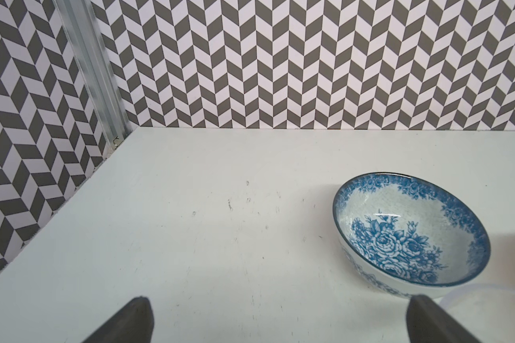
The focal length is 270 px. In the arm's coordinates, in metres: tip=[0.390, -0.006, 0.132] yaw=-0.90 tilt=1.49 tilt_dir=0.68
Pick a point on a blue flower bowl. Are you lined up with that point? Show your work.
Blue flower bowl: at (410, 238)
Where the gripper would land if it went straight down: below the image
Gap right in the image ≈ 0.138 m
Gap up in the image ≈ 0.109 m
Image right, in the arm's axes = (cos(yaw), sin(yaw)) = (cos(-0.90), sin(-0.90)) = (0.622, -0.783)
Image up, in the arm's axes = (-sin(yaw), cos(yaw)) = (0.783, 0.622)
Move = gap right × image right + gap up × image up = 0.138 × (0.622, -0.783) + 0.109 × (0.783, 0.622) = (0.171, -0.040) m
Goal = tip + move = (0.390, -0.006) + (0.171, -0.040) = (0.561, -0.046) m
Length of the move = √(0.171² + (-0.040)²) = 0.176 m
Lined up (within 0.02 m)? 0.176 ≥ 0.02, so no
